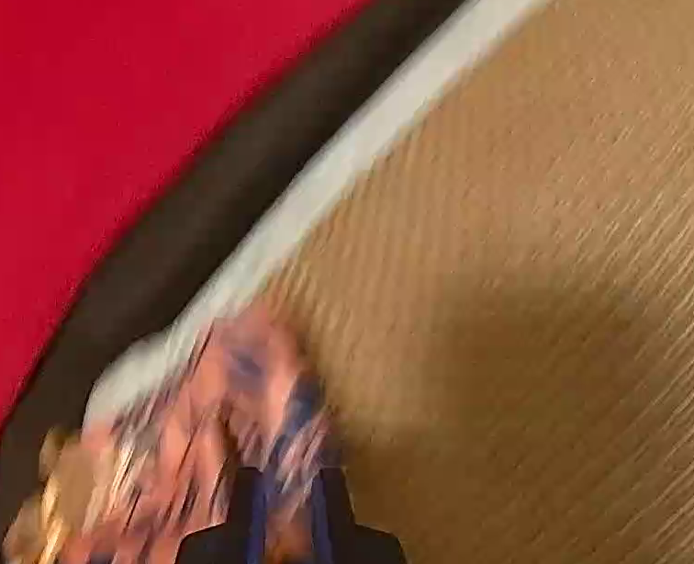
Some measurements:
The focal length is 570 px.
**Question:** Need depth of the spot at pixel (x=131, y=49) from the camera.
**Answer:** 31.9 cm

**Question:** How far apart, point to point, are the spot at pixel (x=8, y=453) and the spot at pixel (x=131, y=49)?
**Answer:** 32.3 cm

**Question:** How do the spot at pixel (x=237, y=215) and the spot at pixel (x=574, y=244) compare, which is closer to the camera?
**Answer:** the spot at pixel (x=574, y=244)

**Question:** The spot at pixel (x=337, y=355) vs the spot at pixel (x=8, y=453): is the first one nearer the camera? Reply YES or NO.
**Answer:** YES

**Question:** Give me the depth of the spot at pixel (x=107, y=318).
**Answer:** 36.3 cm

